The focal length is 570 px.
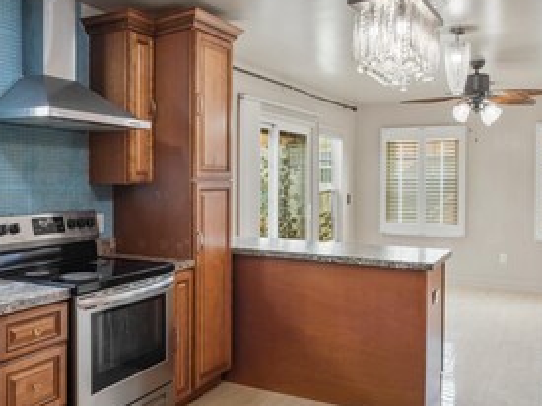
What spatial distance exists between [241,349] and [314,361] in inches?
20.1

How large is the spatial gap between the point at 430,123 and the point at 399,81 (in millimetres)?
5182

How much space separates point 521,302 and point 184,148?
464 centimetres

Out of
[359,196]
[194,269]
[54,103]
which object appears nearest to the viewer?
[54,103]

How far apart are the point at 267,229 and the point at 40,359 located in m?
3.48

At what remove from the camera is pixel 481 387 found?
12.5ft

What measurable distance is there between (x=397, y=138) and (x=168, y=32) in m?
4.87

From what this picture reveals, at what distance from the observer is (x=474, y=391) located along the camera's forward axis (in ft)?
12.3

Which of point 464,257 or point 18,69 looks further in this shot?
point 464,257

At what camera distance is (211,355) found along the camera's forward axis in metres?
3.54

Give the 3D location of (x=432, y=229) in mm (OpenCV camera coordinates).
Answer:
(2078, 328, 7465)

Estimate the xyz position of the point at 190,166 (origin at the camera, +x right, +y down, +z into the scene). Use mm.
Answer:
(-475, -217, 3279)

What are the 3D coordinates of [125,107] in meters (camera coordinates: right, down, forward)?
(-0.85, -0.56, 3.23)

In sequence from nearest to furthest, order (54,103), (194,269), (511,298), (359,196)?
(54,103)
(194,269)
(511,298)
(359,196)

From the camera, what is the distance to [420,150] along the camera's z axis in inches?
295

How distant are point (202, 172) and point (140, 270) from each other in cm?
76

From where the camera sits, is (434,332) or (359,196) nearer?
(434,332)

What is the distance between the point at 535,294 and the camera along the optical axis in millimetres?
6769

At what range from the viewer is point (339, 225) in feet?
24.8

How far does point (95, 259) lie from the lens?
10.8 ft

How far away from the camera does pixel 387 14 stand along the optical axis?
2260mm

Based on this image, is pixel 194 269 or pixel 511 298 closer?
pixel 194 269

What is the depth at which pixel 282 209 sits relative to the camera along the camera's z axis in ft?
19.9
